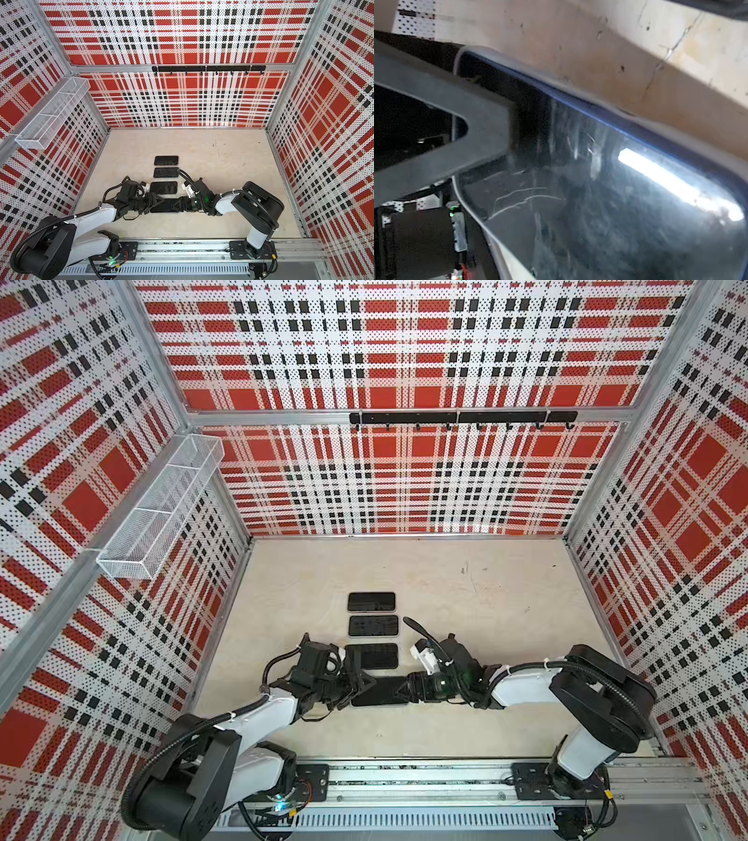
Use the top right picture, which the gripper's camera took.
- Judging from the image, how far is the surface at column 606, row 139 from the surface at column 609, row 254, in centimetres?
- about 3 centimetres
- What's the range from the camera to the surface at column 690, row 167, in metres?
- about 0.08 metres
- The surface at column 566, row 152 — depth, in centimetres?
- about 12 centimetres
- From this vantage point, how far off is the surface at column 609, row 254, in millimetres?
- about 106 millimetres
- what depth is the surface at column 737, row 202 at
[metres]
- about 0.07 metres
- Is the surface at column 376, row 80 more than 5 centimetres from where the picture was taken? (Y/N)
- Y
